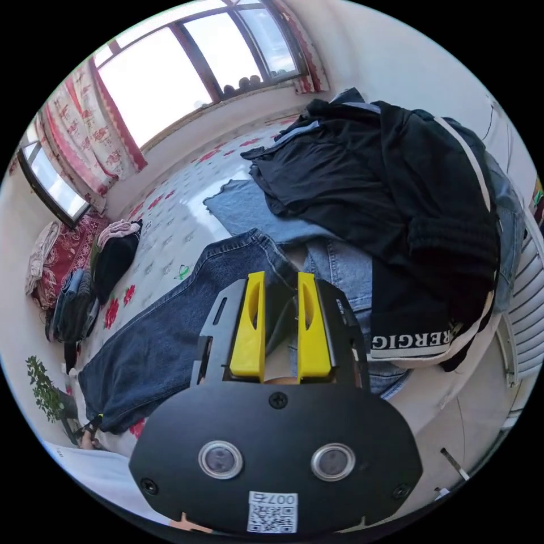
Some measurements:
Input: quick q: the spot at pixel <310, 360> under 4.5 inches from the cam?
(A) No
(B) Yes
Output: (B)
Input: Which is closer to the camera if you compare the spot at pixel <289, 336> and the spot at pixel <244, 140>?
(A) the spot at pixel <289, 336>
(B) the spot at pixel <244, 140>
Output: (A)
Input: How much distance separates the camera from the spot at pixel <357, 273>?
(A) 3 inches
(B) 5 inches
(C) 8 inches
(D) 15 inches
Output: (C)
